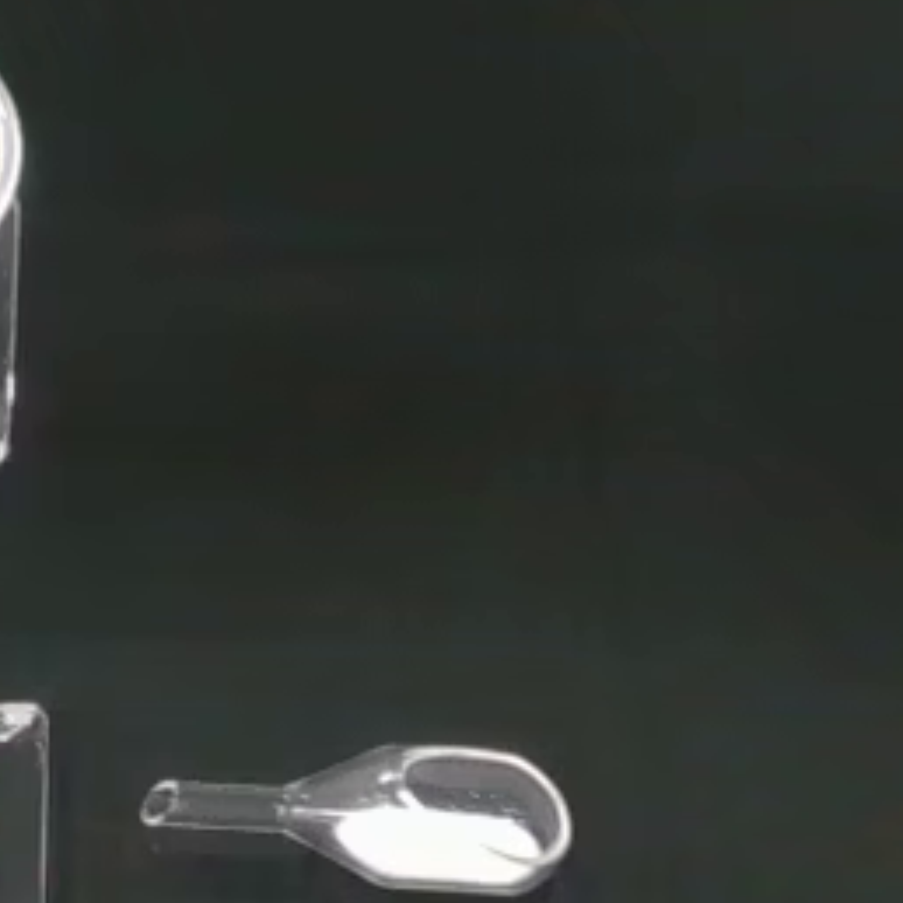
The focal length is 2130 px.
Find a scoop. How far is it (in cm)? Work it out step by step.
Location: (411, 824)
Edges: (145, 801), (571, 827)
Size in pixels = √((571 − 145)² + (827 − 801)²) = 427 px
Real size ≈ 10.7 cm
Distance from the camera = focal length × real size / size in pixels = 2130 × 10.7 / 427 = 53.4 cm
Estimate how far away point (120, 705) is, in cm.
57.0
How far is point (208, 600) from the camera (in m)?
0.598
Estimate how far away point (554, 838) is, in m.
0.530
